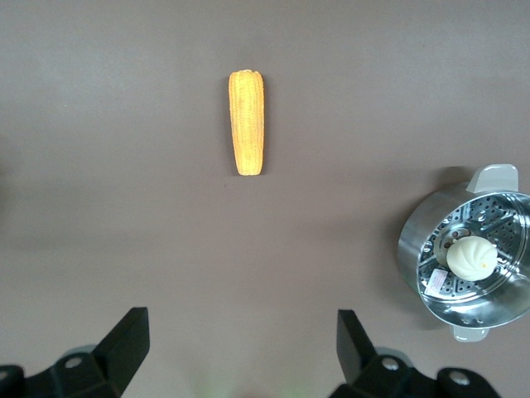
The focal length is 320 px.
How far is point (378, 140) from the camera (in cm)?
52.4
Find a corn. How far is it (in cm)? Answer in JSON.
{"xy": [245, 83], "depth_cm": 45.3}
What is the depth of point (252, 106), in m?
0.463
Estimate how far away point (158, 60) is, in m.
0.482
